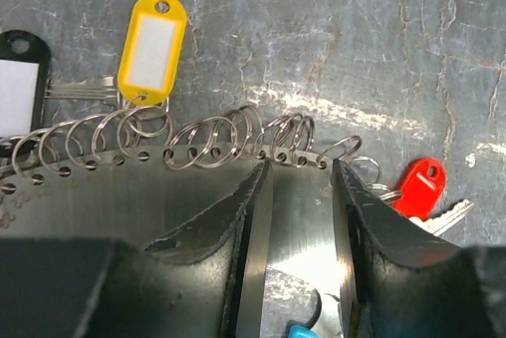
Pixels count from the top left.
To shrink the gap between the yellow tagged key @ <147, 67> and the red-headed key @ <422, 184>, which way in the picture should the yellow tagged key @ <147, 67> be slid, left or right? Right.
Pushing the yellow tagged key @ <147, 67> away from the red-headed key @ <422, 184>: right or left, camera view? Left.
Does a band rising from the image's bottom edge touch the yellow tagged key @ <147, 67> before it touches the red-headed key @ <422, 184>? No.
